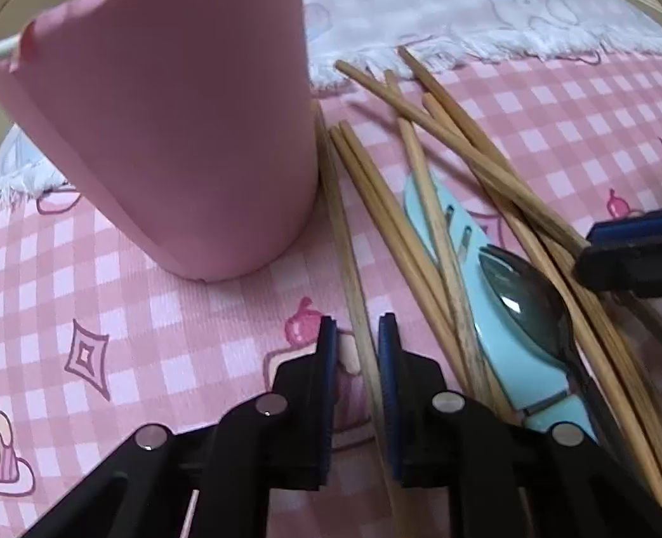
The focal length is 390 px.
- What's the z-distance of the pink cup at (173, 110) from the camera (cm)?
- about 6.3 cm
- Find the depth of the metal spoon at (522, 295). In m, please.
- about 0.122 m
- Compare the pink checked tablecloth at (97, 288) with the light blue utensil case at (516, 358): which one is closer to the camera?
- the light blue utensil case
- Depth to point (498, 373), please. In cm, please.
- about 11.8 cm
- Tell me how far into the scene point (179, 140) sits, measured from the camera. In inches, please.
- about 2.8 in
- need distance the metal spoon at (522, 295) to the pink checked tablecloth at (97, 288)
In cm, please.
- about 16.0 cm
